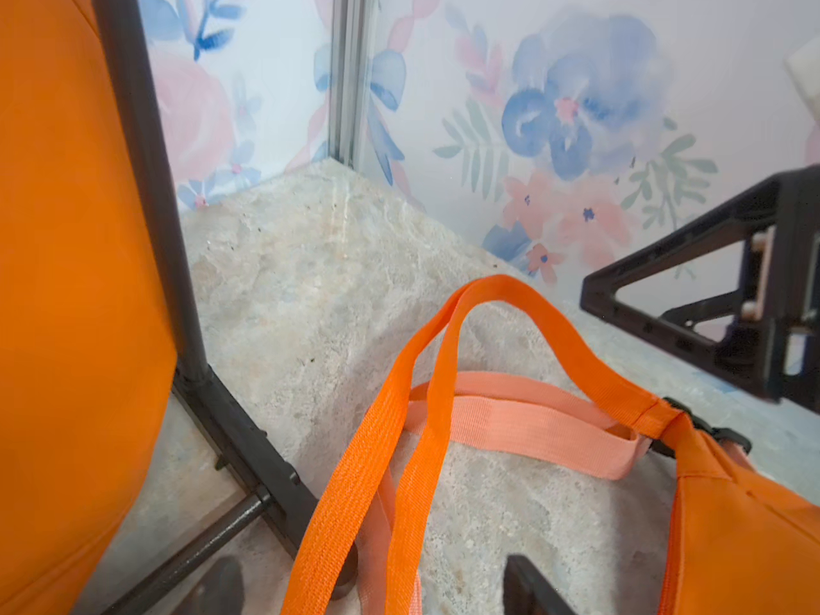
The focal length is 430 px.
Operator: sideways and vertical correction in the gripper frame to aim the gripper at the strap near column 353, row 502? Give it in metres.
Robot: To center the strap near column 353, row 502 on the tool axis, the gripper moves 0.011 metres left and 0.097 metres down.
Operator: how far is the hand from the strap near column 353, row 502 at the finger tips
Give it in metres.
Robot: Measured at the fingertips, my distance to the strap near column 353, row 502 is 0.144 metres.
